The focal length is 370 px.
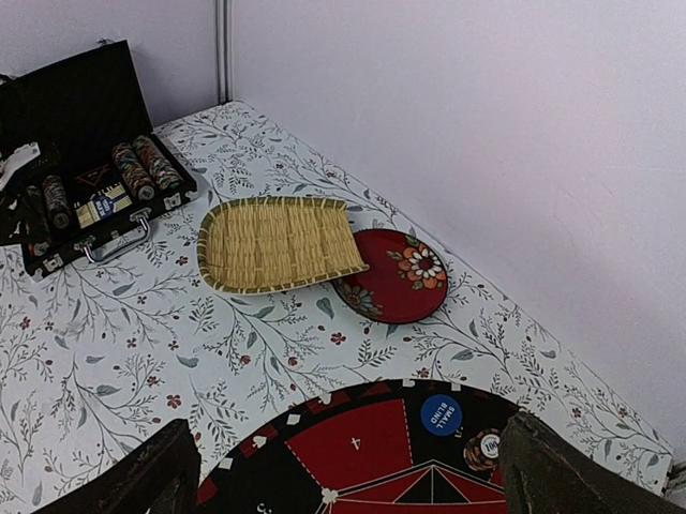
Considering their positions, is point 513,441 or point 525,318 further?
point 525,318

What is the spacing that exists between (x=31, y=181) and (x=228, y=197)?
1.259 feet

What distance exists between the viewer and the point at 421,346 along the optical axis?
1.391ft

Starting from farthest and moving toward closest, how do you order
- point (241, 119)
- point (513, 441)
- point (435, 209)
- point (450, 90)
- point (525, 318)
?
point (241, 119) → point (435, 209) → point (525, 318) → point (450, 90) → point (513, 441)

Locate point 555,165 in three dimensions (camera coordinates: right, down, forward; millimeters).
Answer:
(237, -100, 355)

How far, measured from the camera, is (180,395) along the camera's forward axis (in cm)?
34.3

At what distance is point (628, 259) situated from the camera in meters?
0.327

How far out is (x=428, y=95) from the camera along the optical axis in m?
0.442

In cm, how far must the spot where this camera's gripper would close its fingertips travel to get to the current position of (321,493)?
27.0

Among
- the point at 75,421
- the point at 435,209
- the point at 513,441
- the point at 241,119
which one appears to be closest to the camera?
the point at 513,441

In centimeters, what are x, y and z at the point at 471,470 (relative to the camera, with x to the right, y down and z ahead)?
(13.4, 22.8, 32.3)

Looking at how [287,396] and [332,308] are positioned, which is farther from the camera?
[332,308]

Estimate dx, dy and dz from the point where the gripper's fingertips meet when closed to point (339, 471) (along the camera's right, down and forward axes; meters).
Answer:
(-0.006, 0.160, 0.221)

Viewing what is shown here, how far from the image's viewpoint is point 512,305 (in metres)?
0.483

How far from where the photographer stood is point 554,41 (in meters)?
0.288

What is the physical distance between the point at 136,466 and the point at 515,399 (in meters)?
0.427

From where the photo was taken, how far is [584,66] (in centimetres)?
27.8

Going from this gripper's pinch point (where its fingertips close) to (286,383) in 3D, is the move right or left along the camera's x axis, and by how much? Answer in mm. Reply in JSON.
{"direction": "left", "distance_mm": 63}

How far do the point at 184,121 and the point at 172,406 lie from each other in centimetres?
61.0

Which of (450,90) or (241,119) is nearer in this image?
(450,90)

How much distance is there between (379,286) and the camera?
0.470 metres

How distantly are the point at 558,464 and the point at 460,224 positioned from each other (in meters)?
0.463

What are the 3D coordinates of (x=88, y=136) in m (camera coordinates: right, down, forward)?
(-0.467, -0.216, 0.529)

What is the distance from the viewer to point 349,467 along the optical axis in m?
0.318

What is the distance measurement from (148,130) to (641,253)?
0.798 metres

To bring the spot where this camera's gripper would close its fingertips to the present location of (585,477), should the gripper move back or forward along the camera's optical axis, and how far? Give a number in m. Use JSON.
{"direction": "back", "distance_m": 0.039}

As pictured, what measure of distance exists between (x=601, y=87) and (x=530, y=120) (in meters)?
0.095
